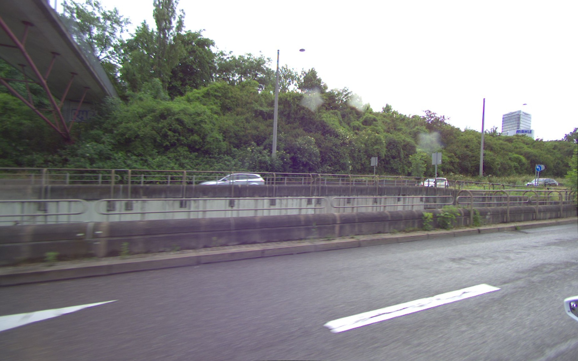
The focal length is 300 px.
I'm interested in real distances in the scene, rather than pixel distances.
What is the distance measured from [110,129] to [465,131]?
50.5 m

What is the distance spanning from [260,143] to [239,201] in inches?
447

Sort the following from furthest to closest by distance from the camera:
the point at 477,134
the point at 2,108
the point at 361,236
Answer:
the point at 477,134, the point at 2,108, the point at 361,236

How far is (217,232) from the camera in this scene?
6.30 meters

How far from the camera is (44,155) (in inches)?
780

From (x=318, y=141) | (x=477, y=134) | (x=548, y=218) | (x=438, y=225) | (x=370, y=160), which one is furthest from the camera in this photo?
(x=477, y=134)

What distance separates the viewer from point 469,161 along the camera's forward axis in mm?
41809

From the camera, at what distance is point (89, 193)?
42.0 feet

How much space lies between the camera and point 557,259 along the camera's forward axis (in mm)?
5940

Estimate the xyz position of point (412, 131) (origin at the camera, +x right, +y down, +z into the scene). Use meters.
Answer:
(16.88, -6.87, 41.15)

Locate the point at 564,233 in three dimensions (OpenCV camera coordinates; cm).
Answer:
(867, 155, 941)

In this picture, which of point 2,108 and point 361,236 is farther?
point 2,108

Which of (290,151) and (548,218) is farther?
(290,151)

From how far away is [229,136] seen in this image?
2602 cm

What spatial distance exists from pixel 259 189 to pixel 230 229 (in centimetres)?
991

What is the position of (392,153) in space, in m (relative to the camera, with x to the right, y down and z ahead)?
(12.02, -3.35, 35.12)

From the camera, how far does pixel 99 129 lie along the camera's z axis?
2148 cm

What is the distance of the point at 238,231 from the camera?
6526 millimetres

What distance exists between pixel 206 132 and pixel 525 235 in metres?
21.2

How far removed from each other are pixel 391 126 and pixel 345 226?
41.0 metres

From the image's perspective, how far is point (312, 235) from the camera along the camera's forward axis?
24.1 feet

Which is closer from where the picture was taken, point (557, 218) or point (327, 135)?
point (557, 218)

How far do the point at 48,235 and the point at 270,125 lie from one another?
83.1 feet
